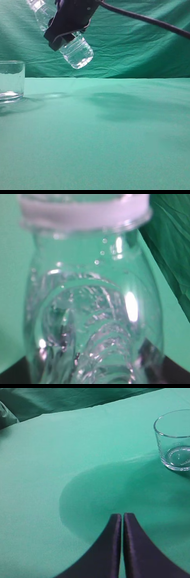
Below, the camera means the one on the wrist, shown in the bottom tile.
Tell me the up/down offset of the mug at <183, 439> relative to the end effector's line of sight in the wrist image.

2.3 centimetres up

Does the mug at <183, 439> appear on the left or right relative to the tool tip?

right

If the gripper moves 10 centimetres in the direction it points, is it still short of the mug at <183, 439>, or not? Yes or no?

yes

